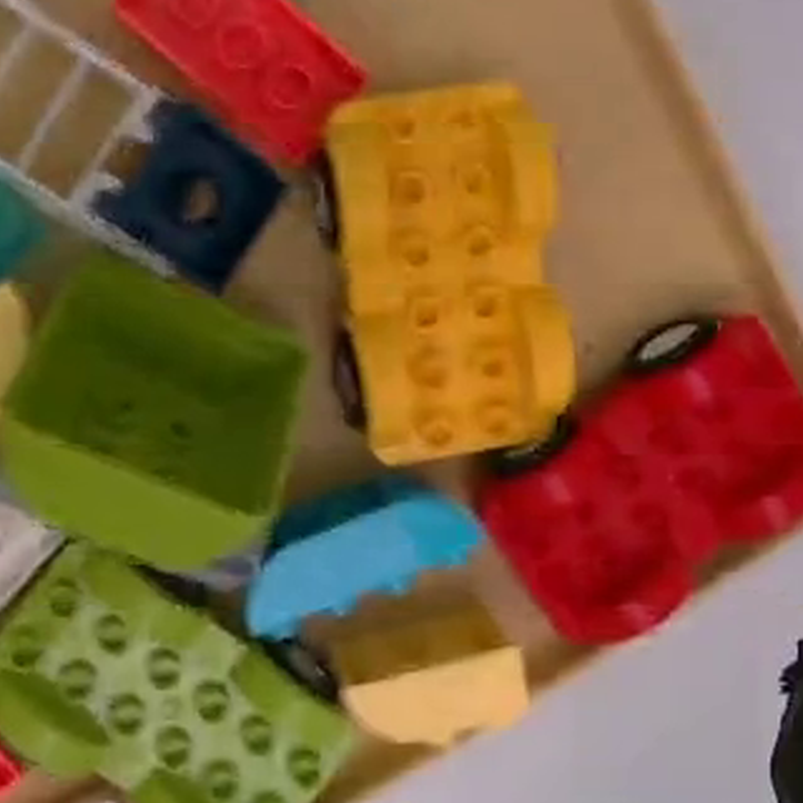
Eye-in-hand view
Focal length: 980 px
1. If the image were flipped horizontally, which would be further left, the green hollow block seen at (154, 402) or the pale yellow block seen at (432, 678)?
the pale yellow block
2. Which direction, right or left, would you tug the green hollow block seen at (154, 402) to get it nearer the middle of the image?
right
